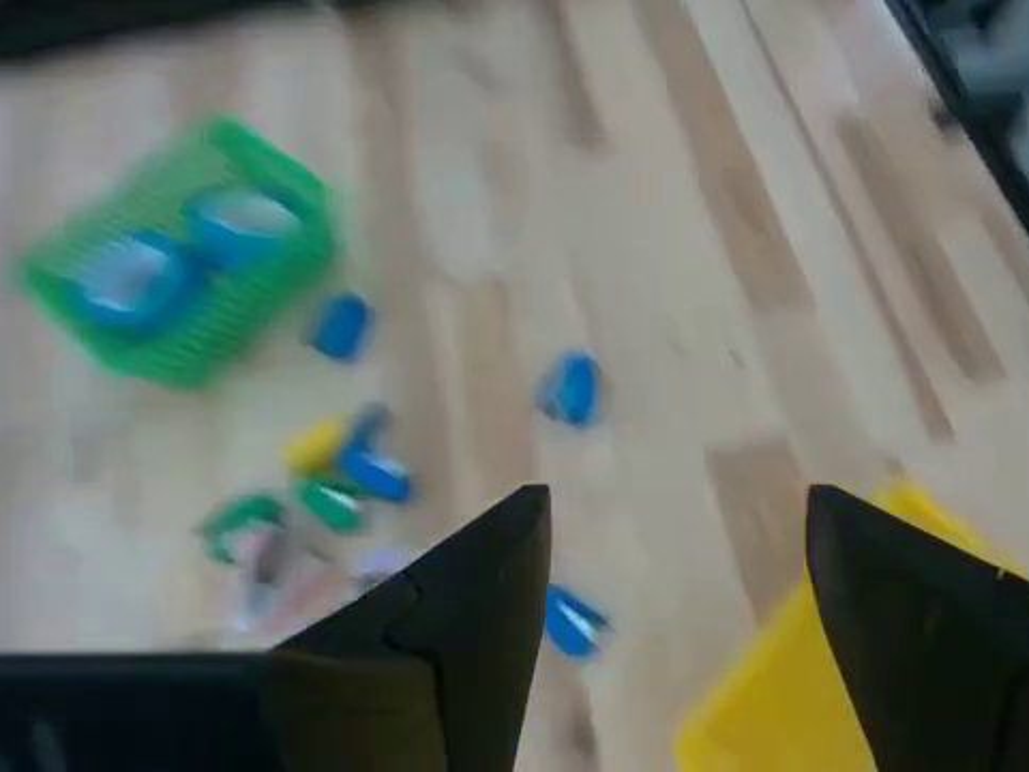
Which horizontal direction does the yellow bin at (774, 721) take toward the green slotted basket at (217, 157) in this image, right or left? Left
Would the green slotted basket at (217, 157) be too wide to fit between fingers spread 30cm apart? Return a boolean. False
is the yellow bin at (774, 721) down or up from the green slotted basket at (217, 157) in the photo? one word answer Down
